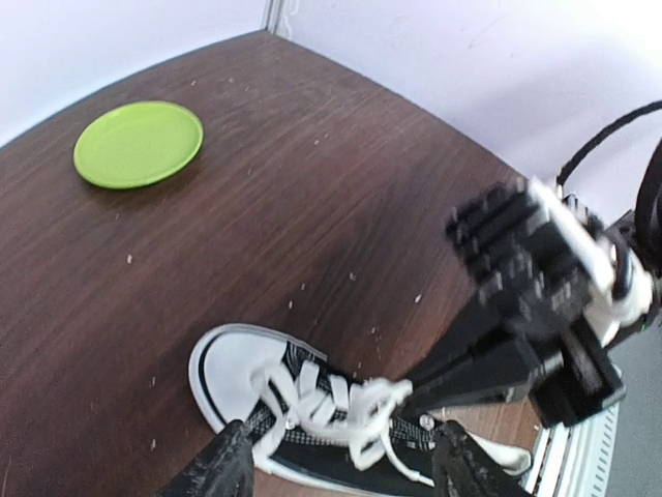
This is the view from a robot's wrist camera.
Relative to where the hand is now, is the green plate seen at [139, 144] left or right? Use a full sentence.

To line up with the green plate seen at [139, 144], the gripper must shift left.

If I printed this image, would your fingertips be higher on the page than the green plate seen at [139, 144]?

No.

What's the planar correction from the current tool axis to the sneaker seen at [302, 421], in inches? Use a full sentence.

Aligning the claw with the sneaker seen at [302, 421] in the gripper frame takes 1.0 inches left and 3.6 inches down.

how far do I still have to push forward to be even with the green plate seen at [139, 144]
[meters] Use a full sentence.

To be level with the green plate seen at [139, 144], the gripper must still advance 0.298 meters.

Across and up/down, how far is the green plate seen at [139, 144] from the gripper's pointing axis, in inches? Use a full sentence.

The alignment correction needed for the green plate seen at [139, 144] in the end effector's frame is 9.2 inches left and 2.6 inches up.

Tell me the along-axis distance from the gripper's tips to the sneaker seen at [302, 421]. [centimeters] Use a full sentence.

Projected onto the approach axis, the distance from the fingertips to the sneaker seen at [302, 421] comes to 8.1 centimeters.

